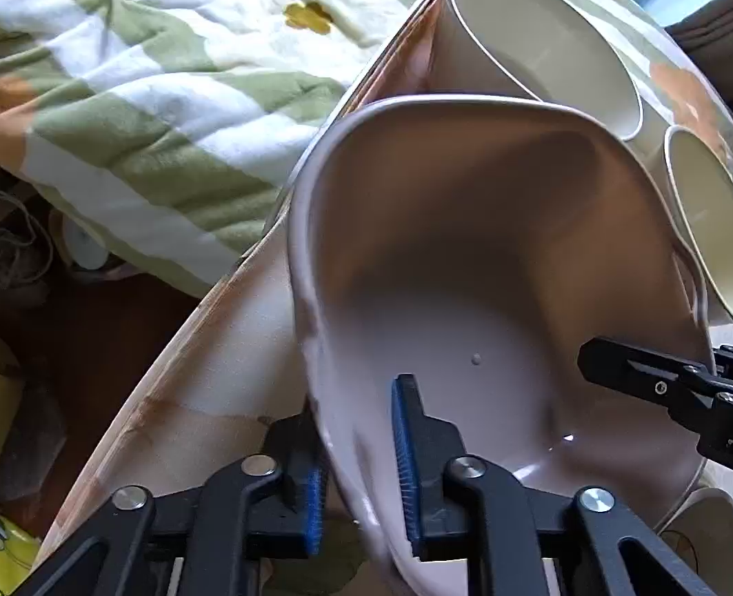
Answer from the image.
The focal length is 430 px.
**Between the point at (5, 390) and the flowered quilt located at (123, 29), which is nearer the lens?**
The flowered quilt located at (123, 29).

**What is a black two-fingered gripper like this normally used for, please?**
Grasping and moving objects

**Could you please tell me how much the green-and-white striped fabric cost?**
I can't tell what the fabric cost from this photo.

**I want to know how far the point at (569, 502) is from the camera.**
About 70 mm.

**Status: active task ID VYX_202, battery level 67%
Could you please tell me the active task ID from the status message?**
The active task ID is VYX_202.

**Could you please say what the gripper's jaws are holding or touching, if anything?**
Jaws are around a brownish container's rim

